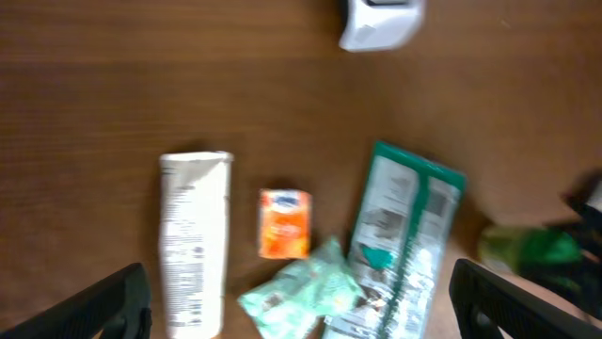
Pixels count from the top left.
If the white tube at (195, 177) slid into the soft light green packet at (312, 291), which way would the soft light green packet at (312, 291) get knocked from the camera's view, right or left?
Answer:
right
Want the white tube farther from the image centre? Push it from which side, right or left?
Answer:
right
